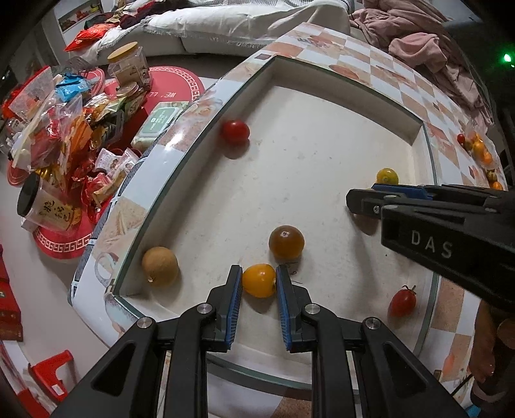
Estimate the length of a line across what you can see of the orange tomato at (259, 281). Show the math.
True size ≈ 2.2 cm
Edges: (259, 263), (259, 298)
Size in pixels = 298 − 263 = 35 px
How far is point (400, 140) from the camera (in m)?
0.191
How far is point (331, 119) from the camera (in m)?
0.188
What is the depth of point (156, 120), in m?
0.352
